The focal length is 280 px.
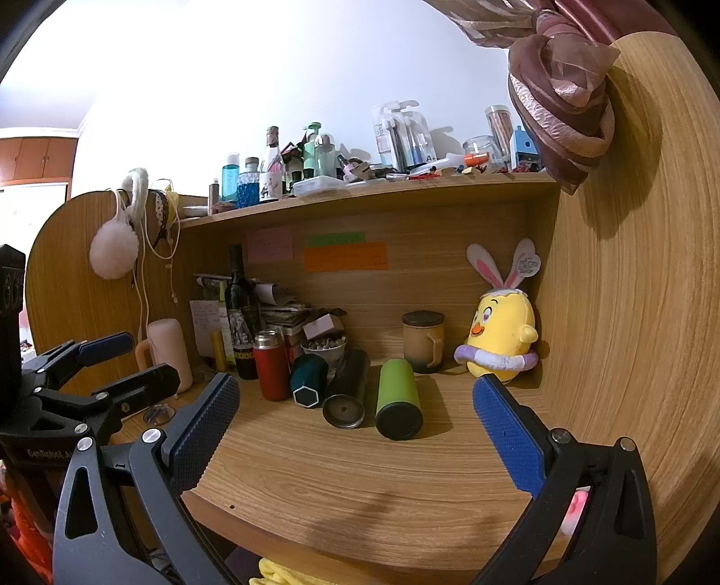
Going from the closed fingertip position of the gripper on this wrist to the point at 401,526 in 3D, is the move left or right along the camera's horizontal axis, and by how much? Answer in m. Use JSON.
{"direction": "right", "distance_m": 0.046}

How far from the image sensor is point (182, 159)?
77.4 cm

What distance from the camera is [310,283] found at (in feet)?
2.289

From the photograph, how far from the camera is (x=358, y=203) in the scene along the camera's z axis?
46.6 centimetres

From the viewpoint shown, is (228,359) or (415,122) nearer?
(415,122)

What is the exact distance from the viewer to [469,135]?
1.714 ft

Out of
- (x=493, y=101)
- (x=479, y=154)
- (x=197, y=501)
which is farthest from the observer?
(x=493, y=101)

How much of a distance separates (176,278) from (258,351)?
0.315 metres

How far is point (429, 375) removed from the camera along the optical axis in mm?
552

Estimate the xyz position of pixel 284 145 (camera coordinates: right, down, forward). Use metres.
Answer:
(-0.193, -0.423, 0.654)

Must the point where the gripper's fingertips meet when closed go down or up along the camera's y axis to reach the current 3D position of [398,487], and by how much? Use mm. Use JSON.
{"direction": "down", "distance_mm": 182}

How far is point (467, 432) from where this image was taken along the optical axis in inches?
13.95

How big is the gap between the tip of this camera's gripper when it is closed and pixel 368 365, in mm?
433

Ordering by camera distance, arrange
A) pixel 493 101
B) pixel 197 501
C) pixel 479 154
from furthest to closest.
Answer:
pixel 493 101, pixel 479 154, pixel 197 501

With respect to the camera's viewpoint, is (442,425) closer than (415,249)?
Yes

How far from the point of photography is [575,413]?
0.257 meters

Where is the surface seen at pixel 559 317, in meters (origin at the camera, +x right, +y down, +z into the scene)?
(0.322, 0.026, 0.350)

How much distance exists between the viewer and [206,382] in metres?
0.554

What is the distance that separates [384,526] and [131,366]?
563 millimetres

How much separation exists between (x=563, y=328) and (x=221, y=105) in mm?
1101

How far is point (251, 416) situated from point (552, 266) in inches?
22.72

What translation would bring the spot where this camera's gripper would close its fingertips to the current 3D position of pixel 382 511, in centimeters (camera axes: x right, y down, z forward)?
(2.8, 19.0, 10.5)

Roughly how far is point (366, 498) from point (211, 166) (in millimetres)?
948

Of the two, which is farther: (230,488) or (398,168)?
(398,168)

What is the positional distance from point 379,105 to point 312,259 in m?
0.411

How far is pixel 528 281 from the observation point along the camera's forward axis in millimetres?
501

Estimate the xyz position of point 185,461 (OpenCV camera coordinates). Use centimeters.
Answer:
(-5.2, 4.9, 6.2)
